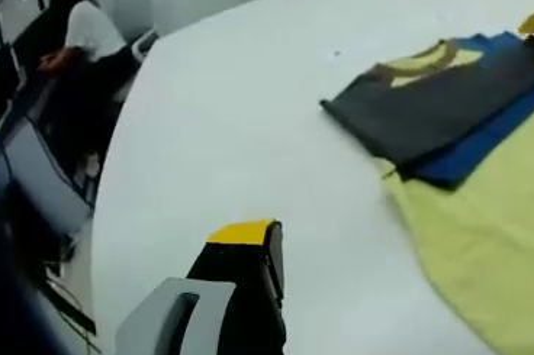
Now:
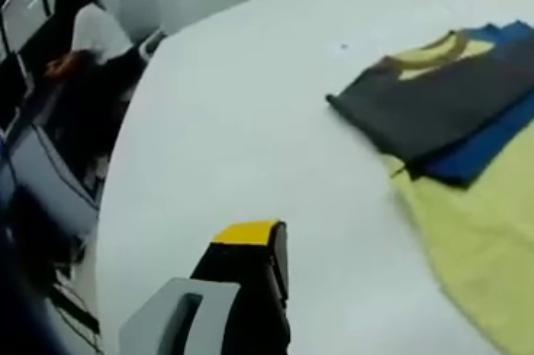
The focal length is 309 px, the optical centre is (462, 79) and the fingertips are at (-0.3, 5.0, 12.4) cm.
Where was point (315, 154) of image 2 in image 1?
[309, 157]
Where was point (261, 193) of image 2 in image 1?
[256, 194]
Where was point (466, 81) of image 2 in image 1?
[454, 89]
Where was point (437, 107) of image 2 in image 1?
[426, 114]
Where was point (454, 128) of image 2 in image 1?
[443, 133]
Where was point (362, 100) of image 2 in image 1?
[354, 106]
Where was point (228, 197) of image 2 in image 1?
[224, 198]
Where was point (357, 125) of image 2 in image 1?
[350, 130]
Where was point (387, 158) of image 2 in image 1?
[379, 161]
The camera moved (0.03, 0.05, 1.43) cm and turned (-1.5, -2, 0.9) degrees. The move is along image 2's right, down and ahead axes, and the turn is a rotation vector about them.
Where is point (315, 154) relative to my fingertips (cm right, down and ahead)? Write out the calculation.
Same point in image 1: (309, 157)
Lens distortion: too large to triangulate
Depth ≈ 28.2 cm
Right of the camera ≈ -14.9 cm
Down from the camera ≈ 7.6 cm
Offset = (right, down, depth) − fingertips = (-14.9, 7.6, 28.2) − (-0.3, 5.0, 12.4) = (-14.6, 2.6, 15.8) cm
Is that point where the fingertips would close? no
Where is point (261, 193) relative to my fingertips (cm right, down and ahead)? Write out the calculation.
Same point in image 1: (256, 194)
Lens distortion: too large to triangulate
Depth ≈ 23.5 cm
Right of the camera ≈ -19.2 cm
Down from the camera ≈ 11.0 cm
Offset = (right, down, depth) − fingertips = (-19.2, 11.0, 23.5) − (-0.3, 5.0, 12.4) = (-18.9, 6.0, 11.1) cm
Is that point where the fingertips would close? no
